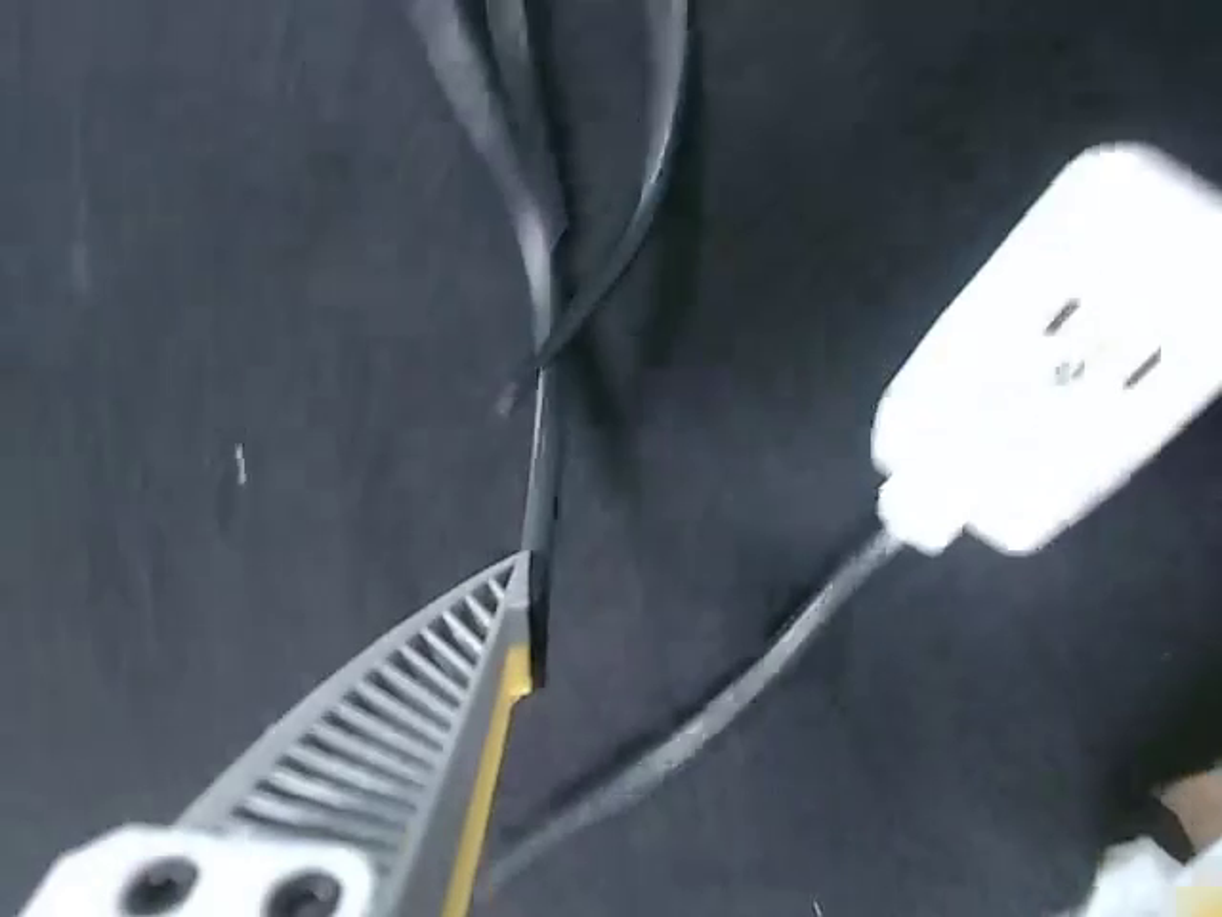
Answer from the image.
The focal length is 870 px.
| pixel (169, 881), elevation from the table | 0.100 metres |
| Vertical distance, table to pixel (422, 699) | 0.070 metres |
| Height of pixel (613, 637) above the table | 0.000 metres |
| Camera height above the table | 0.145 metres |
